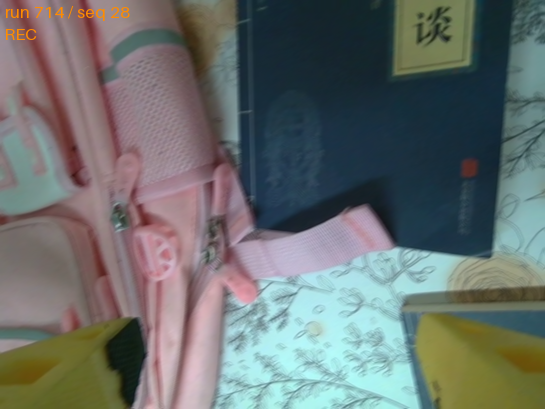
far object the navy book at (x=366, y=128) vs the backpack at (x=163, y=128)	The backpack
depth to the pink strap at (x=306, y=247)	17cm
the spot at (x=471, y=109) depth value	13cm
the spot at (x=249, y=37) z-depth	18cm
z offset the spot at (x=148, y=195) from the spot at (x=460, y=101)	7cm
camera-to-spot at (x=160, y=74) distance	19cm
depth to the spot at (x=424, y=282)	16cm
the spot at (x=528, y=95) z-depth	13cm
